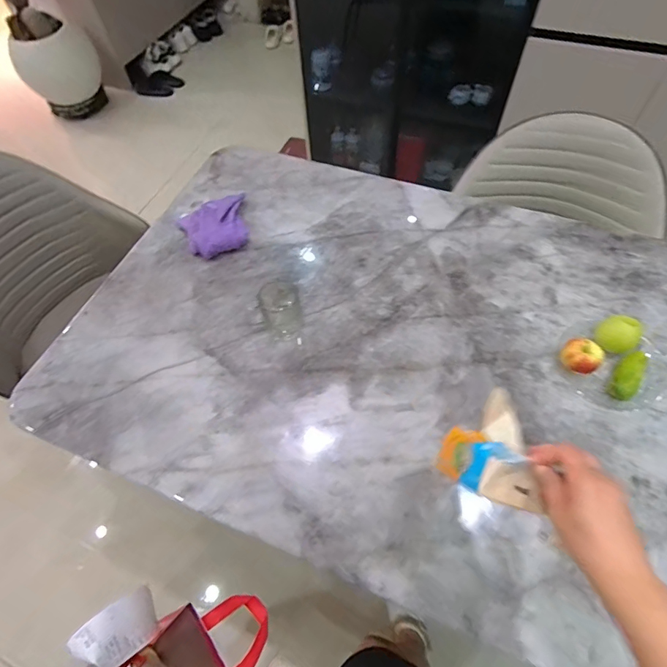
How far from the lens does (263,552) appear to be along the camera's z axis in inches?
55.70

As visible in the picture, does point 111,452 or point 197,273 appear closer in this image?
point 111,452

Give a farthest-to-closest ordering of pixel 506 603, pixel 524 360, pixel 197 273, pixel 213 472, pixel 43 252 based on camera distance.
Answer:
pixel 43 252, pixel 197 273, pixel 524 360, pixel 213 472, pixel 506 603

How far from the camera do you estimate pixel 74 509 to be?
145.2 centimetres

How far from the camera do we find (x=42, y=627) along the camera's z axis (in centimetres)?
131.3

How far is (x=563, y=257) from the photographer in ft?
3.08

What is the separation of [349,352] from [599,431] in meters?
0.48

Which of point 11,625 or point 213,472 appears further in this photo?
point 11,625

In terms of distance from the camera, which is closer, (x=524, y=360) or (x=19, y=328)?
(x=524, y=360)

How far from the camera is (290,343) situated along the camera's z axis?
33.86 inches

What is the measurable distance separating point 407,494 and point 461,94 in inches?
65.62

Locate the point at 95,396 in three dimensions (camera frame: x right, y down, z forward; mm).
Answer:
(-468, 123, 805)

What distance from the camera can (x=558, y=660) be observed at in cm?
57.5

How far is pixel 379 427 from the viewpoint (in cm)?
75.8

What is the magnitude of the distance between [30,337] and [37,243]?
0.28 m

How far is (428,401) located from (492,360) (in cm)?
16.4

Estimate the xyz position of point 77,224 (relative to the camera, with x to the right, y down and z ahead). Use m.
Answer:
(-0.749, -0.317, 1.197)

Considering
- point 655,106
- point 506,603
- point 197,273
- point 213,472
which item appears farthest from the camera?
point 655,106

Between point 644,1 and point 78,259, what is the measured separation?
76.07 inches

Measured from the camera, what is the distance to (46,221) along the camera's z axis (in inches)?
44.67

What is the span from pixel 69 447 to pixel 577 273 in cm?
109.1

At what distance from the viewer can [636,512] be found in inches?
26.18

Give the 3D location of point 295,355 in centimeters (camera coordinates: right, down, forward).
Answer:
(-7.7, 4.4, 84.2)
